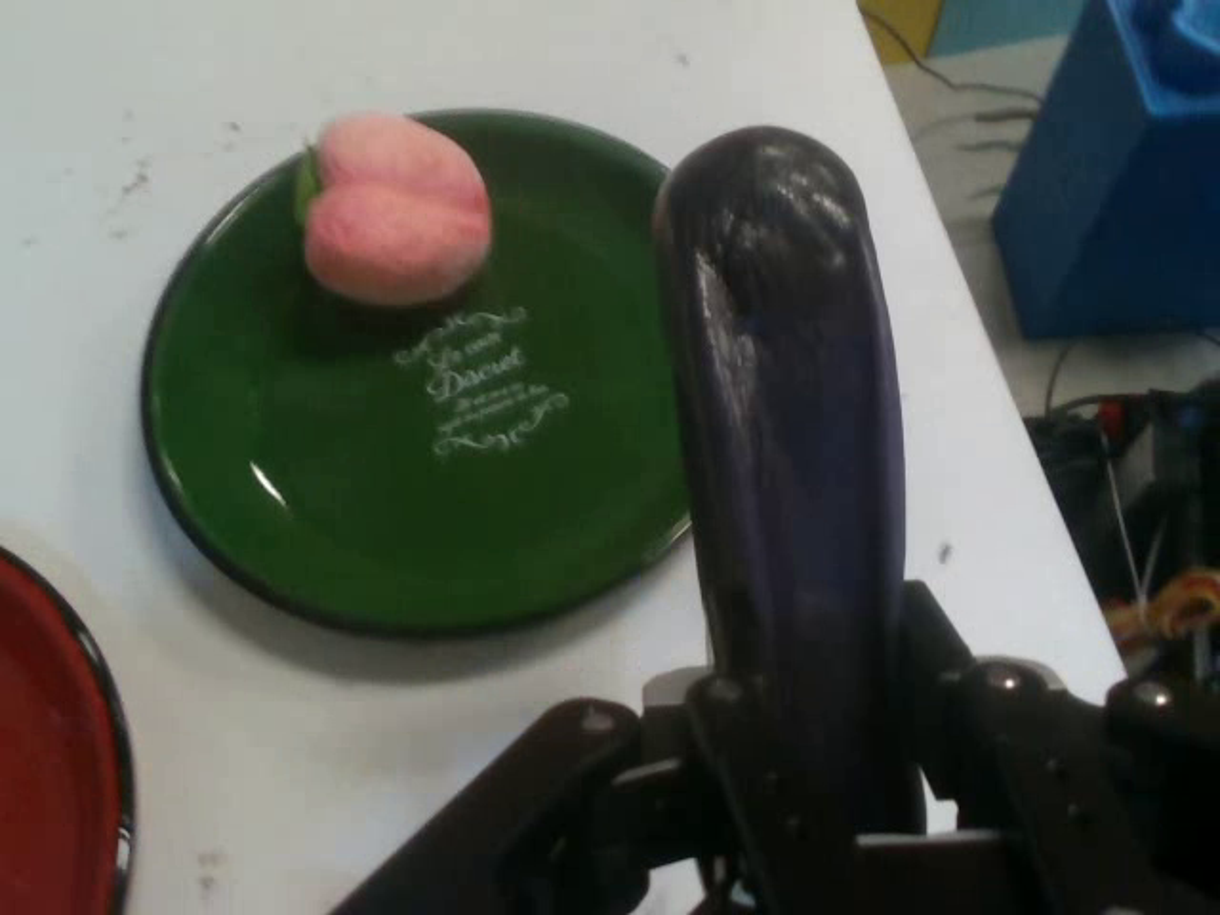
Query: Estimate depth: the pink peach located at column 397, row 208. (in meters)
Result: 0.42m.
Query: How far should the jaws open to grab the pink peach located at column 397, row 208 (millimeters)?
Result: 70mm.
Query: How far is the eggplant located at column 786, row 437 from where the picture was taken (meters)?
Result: 0.17m.
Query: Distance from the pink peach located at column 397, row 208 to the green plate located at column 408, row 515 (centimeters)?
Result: 11cm.
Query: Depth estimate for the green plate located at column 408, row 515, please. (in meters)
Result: 0.41m.
